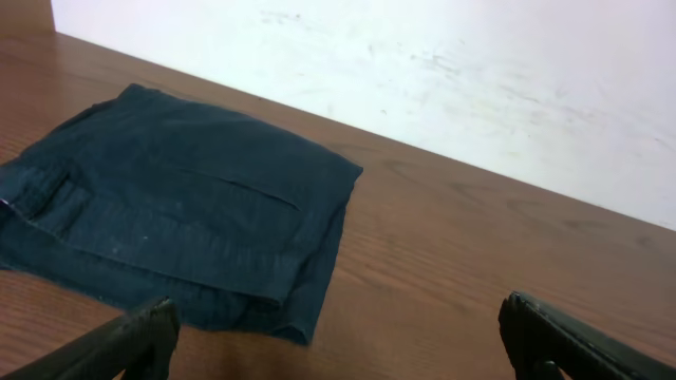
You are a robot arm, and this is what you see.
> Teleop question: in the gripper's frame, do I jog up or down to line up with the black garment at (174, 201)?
Down.
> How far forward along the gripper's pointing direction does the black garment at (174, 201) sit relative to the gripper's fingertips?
Roughly 0.169 m.
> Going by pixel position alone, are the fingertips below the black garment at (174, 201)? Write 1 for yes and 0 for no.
1.
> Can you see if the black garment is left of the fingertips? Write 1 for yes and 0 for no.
1
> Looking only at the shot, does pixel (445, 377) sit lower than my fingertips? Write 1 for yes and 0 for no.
1.
